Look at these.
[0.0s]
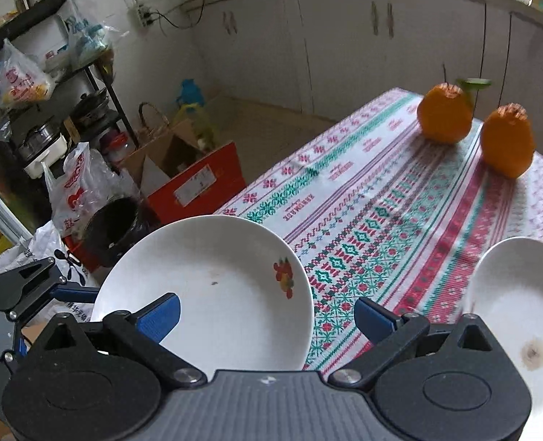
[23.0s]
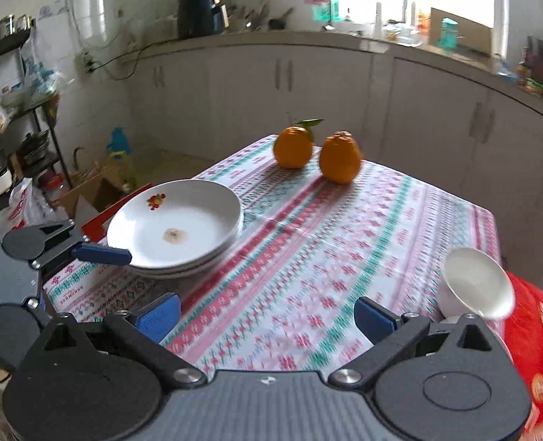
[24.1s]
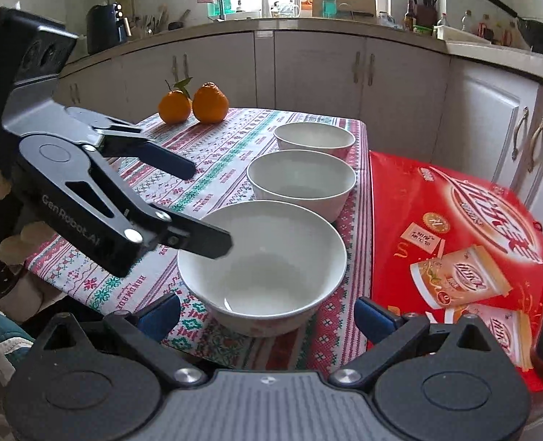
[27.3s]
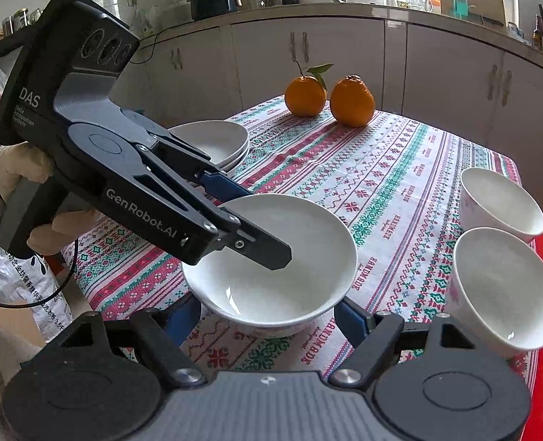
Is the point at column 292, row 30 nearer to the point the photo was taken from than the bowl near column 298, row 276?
no

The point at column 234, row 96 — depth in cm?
136.8 cm

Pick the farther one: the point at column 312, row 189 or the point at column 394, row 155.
the point at column 394, row 155

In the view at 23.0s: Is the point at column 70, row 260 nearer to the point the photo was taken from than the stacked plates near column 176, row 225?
yes

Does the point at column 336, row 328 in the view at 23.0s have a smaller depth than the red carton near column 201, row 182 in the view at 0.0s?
yes

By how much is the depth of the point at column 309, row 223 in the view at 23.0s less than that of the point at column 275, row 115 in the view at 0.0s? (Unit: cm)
107.0 cm

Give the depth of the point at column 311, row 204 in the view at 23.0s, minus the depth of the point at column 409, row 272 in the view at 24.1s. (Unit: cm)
18.4 cm

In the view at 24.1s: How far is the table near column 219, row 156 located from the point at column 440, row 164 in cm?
100.4 cm

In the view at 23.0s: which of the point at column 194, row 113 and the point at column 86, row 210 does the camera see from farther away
the point at column 194, row 113

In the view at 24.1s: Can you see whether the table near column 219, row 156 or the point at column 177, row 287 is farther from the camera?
the table near column 219, row 156

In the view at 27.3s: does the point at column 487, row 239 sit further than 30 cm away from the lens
no

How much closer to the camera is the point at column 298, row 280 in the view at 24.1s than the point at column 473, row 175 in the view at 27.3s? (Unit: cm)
3.4 cm

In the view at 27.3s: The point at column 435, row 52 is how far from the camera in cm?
70.2 cm

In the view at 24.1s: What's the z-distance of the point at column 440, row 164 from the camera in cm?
99.1 cm

